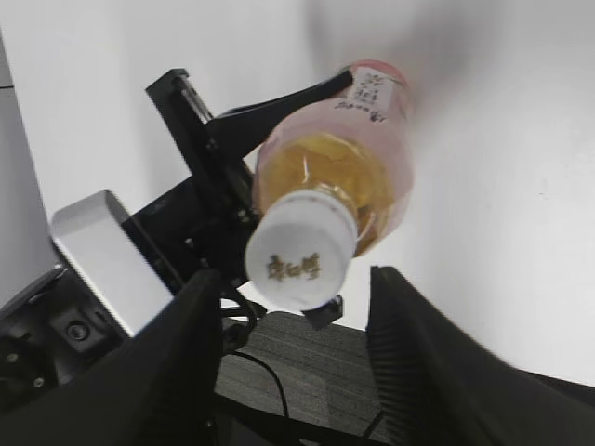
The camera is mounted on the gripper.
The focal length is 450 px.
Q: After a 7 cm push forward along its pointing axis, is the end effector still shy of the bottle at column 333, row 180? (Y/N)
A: N.
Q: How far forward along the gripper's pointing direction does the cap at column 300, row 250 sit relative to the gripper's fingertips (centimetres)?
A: About 1.1 cm.
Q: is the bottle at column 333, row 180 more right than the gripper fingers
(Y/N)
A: Y.
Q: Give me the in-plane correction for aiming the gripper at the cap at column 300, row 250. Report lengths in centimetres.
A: Right by 0.2 cm / up by 1.0 cm.
